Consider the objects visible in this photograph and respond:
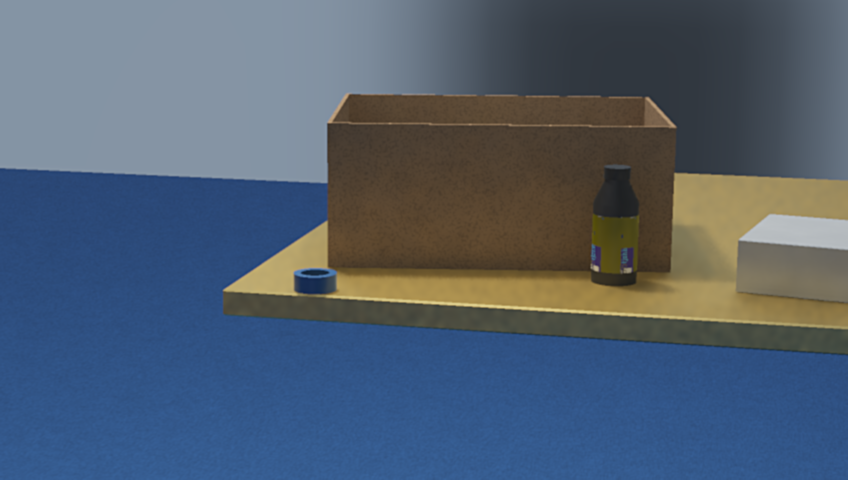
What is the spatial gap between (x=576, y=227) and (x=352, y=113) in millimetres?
418

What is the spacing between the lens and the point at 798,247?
179.8 cm

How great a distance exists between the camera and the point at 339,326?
4468 millimetres

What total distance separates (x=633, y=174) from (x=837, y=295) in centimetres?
27.3

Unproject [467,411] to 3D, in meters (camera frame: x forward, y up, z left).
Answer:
(3.731, -0.386, -0.098)

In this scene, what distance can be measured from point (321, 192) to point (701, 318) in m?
4.867

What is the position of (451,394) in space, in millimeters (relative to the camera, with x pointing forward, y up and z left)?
(3859, -359, -64)

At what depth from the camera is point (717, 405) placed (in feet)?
12.445

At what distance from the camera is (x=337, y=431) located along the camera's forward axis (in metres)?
3.581

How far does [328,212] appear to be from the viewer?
1.927 m

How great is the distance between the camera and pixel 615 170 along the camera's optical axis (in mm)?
1842

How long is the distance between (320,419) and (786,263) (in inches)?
78.49

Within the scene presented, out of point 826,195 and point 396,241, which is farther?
point 826,195

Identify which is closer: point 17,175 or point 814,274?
point 814,274

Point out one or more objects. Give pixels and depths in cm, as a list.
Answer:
- bottle (615, 230): 184.4 cm

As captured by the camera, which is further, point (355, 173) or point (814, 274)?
point (355, 173)

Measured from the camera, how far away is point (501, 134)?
1903 millimetres

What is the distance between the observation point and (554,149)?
1905mm
